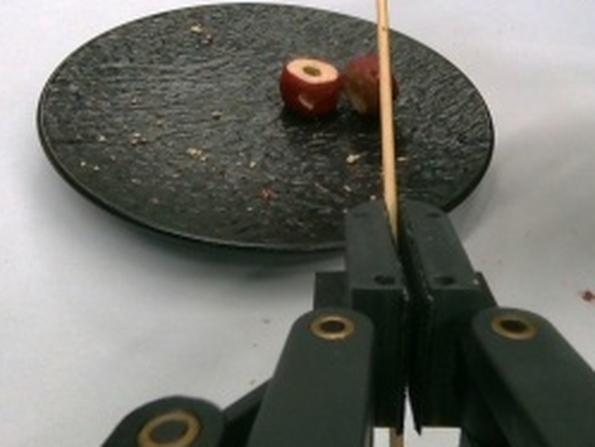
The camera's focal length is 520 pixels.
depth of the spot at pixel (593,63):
35.5 cm
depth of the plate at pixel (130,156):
22.2 cm
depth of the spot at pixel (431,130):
25.3 cm
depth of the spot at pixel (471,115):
25.3 cm
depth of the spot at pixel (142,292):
19.1 cm
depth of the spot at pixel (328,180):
22.8 cm
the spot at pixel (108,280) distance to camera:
19.4 cm
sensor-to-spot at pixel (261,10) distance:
31.9 cm
